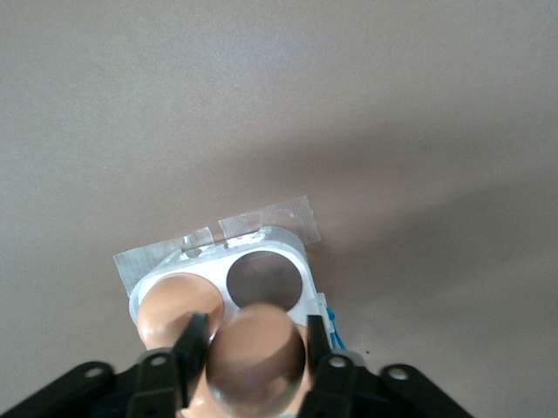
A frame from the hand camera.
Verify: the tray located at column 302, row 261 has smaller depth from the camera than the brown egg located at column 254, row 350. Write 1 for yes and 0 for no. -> 0
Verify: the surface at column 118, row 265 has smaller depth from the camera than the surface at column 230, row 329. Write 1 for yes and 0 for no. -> 0
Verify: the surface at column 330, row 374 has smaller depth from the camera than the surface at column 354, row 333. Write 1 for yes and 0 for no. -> 1
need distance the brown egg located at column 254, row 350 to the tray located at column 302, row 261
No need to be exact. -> 57 mm
